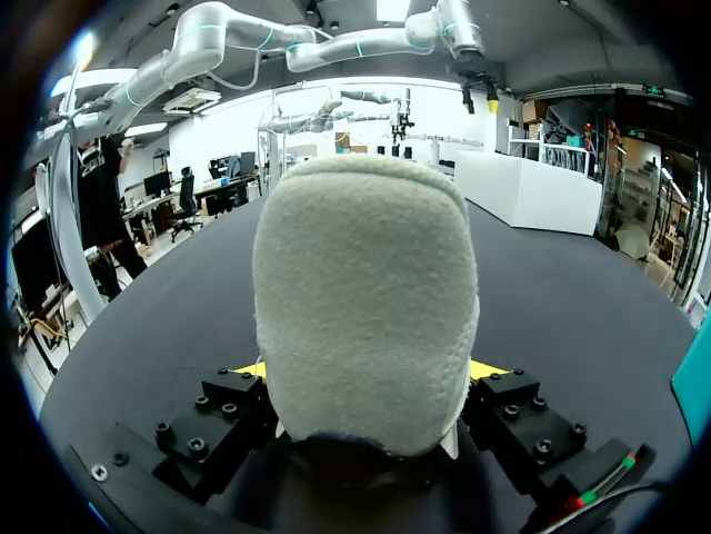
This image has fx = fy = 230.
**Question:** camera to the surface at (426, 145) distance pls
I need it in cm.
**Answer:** 355.0 cm

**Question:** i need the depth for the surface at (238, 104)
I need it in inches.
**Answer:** 140.2 in

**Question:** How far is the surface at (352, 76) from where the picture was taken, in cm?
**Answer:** 324.7 cm

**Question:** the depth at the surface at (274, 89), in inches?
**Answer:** 131.9 in

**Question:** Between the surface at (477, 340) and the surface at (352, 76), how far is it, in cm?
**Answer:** 492.2 cm

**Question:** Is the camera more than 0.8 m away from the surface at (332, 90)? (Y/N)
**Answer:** Y

